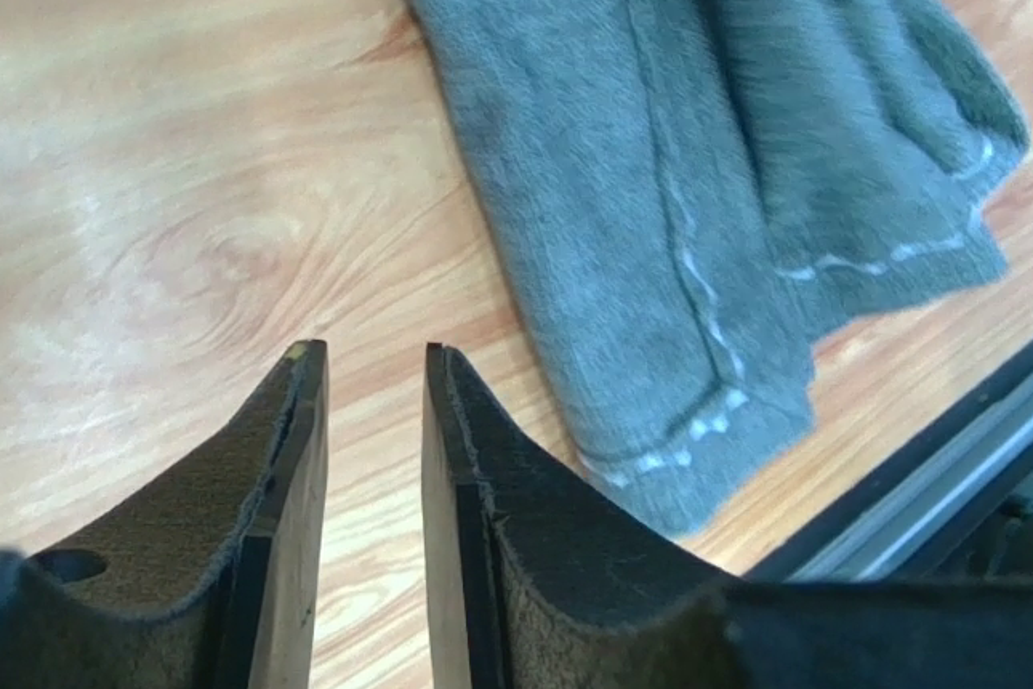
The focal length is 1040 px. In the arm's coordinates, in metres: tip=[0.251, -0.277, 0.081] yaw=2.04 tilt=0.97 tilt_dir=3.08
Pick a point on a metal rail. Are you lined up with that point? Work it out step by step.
Metal rail: pixel (1001, 427)
Where the gripper would land if lowered straight down: (156, 309)
Offset right in the image ≈ 0.403 m
Offset up in the image ≈ -0.087 m
Image right, in the arm's axes = (cos(yaw), sin(yaw)) = (cos(2.04), sin(2.04)) = (-0.452, 0.892)
Image up, in the arm's axes = (-sin(yaw), cos(yaw)) = (-0.892, -0.452)
Move = offset right × image right + offset up × image up = 0.403 × (-0.452, 0.892) + (-0.087) × (-0.892, -0.452) = (-0.105, 0.399) m
Target = tip + move = (0.251, -0.277) + (-0.105, 0.399) = (0.146, 0.122) m
Distance to move = √((-0.105)² + 0.399²) = 0.413 m
Lined up (within 0.02 m)? 0.413 ≥ 0.02, so no
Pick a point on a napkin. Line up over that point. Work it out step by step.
Napkin: pixel (641, 138)
Where the gripper would land if lowered straight down: (156, 309)
Offset right in the image ≈ 0.135 m
Offset up in the image ≈ 0.036 m
Image right, in the arm's axes = (cos(yaw), sin(yaw)) = (cos(2.04), sin(2.04)) = (-0.452, 0.892)
Image up, in the arm's axes = (-sin(yaw), cos(yaw)) = (-0.892, -0.452)
Move = offset right × image right + offset up × image up = 0.135 × (-0.452, 0.892) + 0.036 × (-0.892, -0.452) = (-0.093, 0.104) m
Target = tip + move = (0.251, -0.277) + (-0.093, 0.104) = (0.158, -0.173) m
Distance to move = √((-0.093)² + 0.104²) = 0.140 m
Lined up already (within 0.02 m)? 0.140 ≥ 0.02, so no
